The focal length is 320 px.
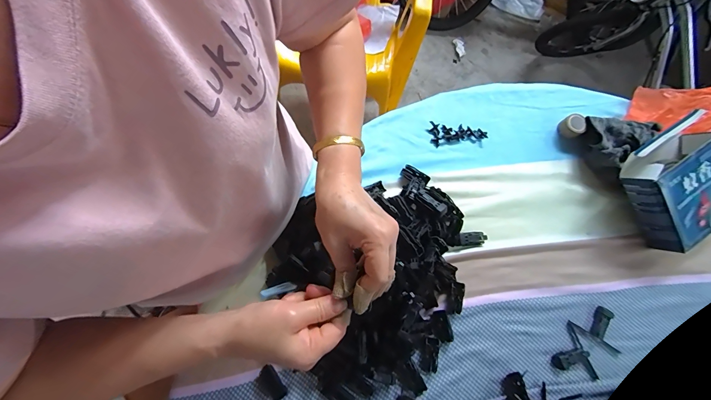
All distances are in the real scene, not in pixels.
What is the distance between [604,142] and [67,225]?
682 millimetres

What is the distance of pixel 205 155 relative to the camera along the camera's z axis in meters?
0.20

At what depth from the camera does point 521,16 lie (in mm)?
1755

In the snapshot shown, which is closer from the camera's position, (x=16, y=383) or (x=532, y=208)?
(x=16, y=383)

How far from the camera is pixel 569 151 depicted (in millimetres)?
562

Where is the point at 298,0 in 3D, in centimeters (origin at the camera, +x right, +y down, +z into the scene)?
(-4.6, -16.1, 25.5)

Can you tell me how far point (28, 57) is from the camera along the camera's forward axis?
5.04 inches

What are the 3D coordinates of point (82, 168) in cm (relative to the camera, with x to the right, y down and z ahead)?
(-14.7, -1.7, 17.0)

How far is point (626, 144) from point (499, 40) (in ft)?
4.77

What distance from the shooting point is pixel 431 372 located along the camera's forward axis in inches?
18.32

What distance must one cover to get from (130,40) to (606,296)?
0.67 meters

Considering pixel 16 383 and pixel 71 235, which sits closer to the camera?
pixel 71 235

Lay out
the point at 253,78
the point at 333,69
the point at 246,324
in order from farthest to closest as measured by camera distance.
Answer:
the point at 333,69
the point at 246,324
the point at 253,78

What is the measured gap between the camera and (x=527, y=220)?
0.52 m

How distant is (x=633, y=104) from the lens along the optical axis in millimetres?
595

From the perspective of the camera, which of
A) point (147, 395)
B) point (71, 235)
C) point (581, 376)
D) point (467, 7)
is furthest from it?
point (467, 7)

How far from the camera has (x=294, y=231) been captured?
1.559 ft

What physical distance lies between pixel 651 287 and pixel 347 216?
56.5 cm

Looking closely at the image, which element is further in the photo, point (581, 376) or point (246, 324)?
point (581, 376)

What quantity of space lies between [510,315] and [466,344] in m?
0.08

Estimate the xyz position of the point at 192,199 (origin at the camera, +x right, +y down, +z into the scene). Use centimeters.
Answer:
(-11.1, 0.0, 21.4)

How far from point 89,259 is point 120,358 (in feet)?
0.44

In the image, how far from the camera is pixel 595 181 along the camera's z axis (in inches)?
21.56
